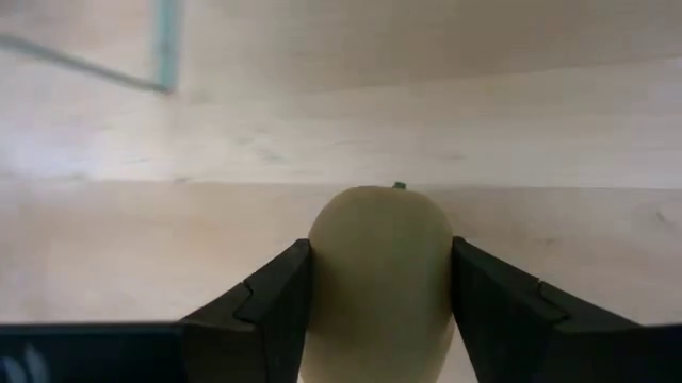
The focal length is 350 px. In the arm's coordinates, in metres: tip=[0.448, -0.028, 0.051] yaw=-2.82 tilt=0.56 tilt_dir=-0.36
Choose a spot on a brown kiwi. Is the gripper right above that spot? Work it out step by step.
Brown kiwi: at (378, 270)
Going straight down, the gripper lands at: (376, 252)
Error right in the picture ≈ 0.007 m
Error up in the picture ≈ -0.001 m
Picture right, in the arm's axes = (cos(yaw), sin(yaw)) = (cos(-2.82), sin(-2.82)) = (-0.949, -0.316)
Picture up, in the arm's axes = (-sin(yaw), cos(yaw)) = (0.316, -0.949)
Move = error right × picture right + error up × picture up = 0.007 × (-0.949, -0.316) + (-0.001) × (0.316, -0.949) = (-0.007, -0.001) m
Goal = tip + move = (0.448, -0.028) + (-0.007, -0.001) = (0.441, -0.029) m
Distance to move = √((-0.007)² + (-0.001)²) = 0.007 m
Lined up (within 0.02 m)? 0.007 < 0.02, so yes
